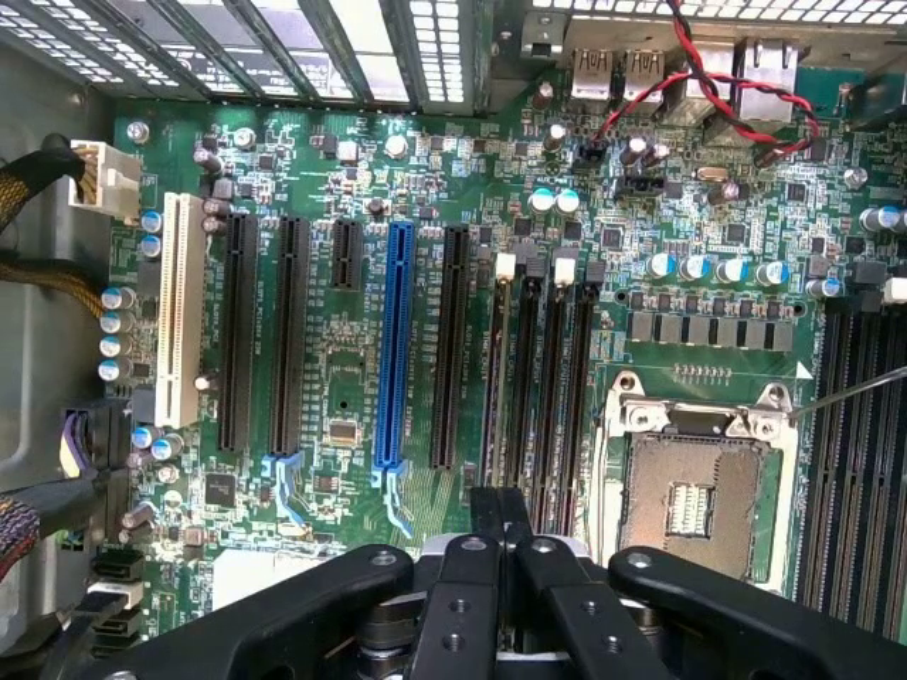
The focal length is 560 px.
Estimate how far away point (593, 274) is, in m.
0.192
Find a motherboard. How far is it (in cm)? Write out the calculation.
Pixel: (448, 305)
Edges: (108, 368), (825, 325)
Span in the image = sqrt((825 - 108)^2 + (368 - 325)^2) = 718 px
Physical span: about 27.2 cm
Distance from the camera = focal length * physical span / span in the image = 560 * 27.2 / 718 = 21.2 cm
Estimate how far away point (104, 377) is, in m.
0.210
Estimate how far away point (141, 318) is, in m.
0.217
